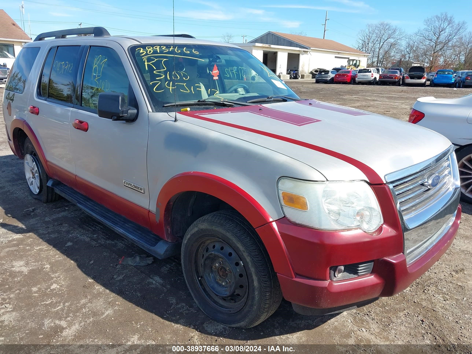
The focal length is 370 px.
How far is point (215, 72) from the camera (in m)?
3.422
